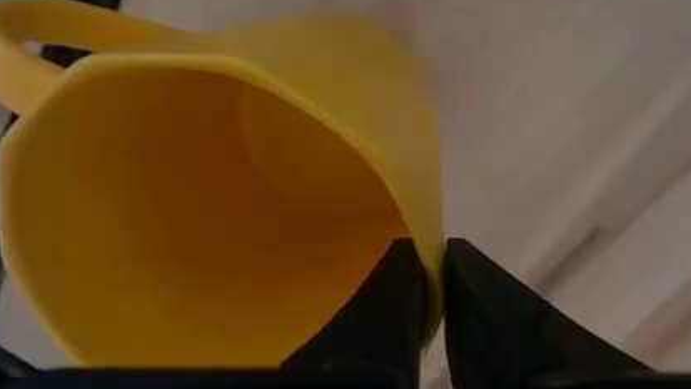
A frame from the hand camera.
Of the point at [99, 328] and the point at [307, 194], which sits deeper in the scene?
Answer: I think the point at [307, 194].
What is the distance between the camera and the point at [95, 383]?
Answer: Somewhere near 3.7 centimetres.
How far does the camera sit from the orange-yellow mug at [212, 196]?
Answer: About 16.5 centimetres.
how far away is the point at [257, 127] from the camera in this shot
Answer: Roughly 17.5 centimetres.
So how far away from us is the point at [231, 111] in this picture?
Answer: I'd estimate 16.9 centimetres.
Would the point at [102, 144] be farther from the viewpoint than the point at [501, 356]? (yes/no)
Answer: yes
